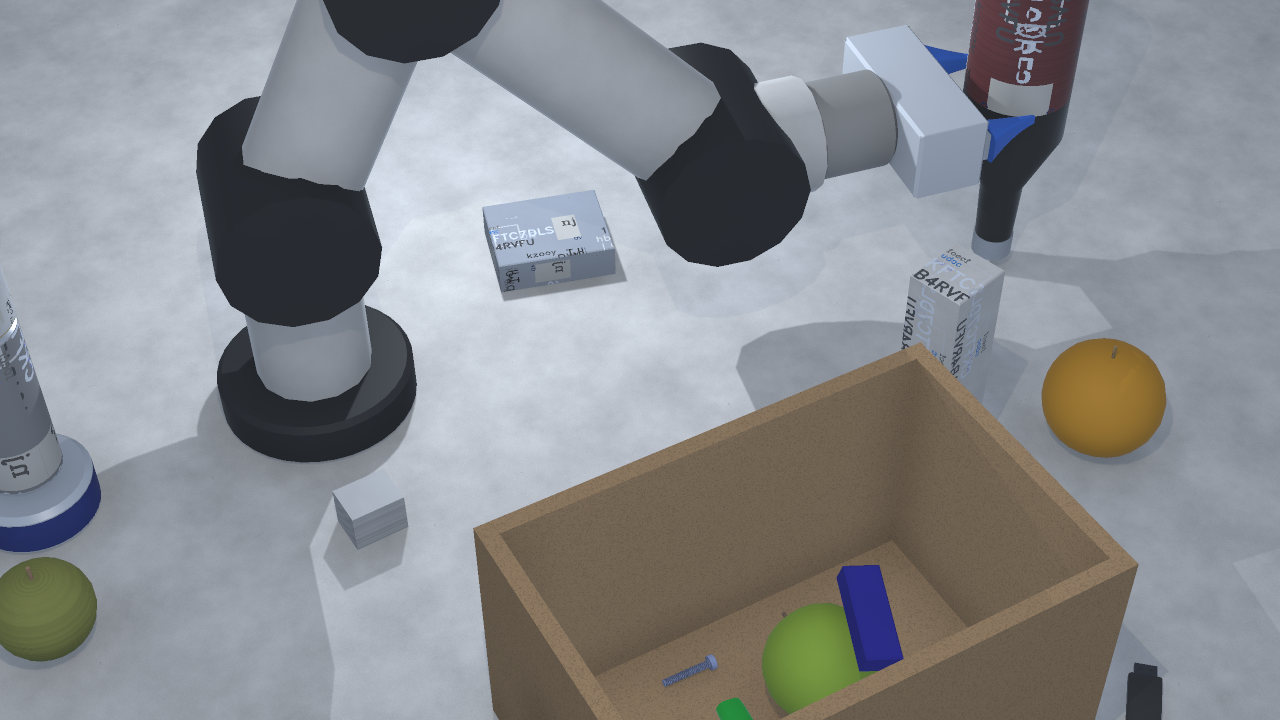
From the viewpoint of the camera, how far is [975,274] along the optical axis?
44.50 inches

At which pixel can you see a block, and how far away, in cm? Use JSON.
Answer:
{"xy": [370, 509], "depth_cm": 119.9}

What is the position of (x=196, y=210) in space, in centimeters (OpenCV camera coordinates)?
(-35.8, -12.1, 147.1)

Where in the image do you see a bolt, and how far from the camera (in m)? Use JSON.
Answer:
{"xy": [688, 672], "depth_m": 1.127}

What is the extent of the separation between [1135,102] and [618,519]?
2.457 feet

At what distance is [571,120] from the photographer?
1164 millimetres

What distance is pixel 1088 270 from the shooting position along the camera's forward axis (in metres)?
1.409

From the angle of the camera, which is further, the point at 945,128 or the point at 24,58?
the point at 24,58

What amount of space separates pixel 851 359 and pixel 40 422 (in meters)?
0.568

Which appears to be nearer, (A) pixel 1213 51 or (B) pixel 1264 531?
(B) pixel 1264 531

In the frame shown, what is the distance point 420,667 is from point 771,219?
375mm

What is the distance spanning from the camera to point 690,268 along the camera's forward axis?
1.415m

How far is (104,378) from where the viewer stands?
1.332 meters

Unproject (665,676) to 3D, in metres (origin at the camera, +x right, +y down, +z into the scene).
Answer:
(0.016, 0.197, 1.133)

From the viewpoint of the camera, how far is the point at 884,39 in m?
1.303

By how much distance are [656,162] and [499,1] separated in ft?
0.580

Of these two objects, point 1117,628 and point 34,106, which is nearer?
point 1117,628

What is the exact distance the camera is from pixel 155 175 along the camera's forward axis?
1.505 metres

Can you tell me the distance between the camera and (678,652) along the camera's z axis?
1.146 meters
